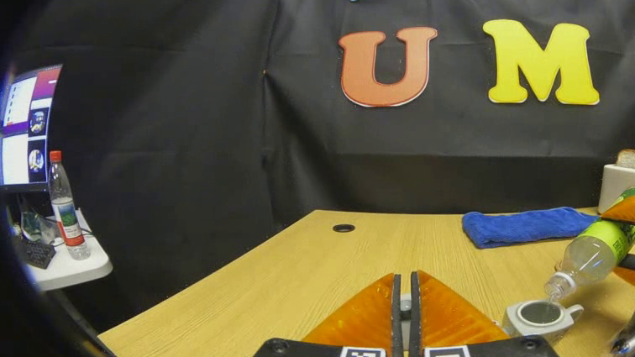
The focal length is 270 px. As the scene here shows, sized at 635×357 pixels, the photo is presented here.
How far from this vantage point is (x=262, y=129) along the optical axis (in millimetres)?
873

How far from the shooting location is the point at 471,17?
55.6 cm

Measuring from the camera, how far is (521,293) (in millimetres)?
253

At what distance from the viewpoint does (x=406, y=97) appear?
685 millimetres

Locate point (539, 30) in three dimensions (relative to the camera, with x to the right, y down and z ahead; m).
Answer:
(0.578, -0.482, 0.443)

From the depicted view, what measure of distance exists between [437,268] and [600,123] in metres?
0.63

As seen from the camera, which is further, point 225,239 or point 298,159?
point 298,159

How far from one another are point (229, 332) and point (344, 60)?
0.83 m

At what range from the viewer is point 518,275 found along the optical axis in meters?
0.30

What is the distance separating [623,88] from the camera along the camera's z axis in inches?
12.46

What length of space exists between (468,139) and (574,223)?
1.213ft

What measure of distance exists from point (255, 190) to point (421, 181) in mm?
512

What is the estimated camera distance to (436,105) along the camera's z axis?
642 millimetres

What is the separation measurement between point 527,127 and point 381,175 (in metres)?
0.43

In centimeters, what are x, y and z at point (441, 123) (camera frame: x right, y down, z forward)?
(32.2, -16.8, 63.9)

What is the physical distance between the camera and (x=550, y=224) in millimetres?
396

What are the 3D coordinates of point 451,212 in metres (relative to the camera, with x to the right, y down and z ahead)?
(0.357, 0.112, 0.658)

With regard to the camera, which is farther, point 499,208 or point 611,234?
point 499,208

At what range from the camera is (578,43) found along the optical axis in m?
0.38

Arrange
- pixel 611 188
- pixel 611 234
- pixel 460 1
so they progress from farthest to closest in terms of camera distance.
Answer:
pixel 460 1
pixel 611 188
pixel 611 234

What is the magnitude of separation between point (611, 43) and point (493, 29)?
39.4 centimetres

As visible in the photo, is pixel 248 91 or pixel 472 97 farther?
pixel 248 91

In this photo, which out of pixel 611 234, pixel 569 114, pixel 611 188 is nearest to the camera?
pixel 611 234
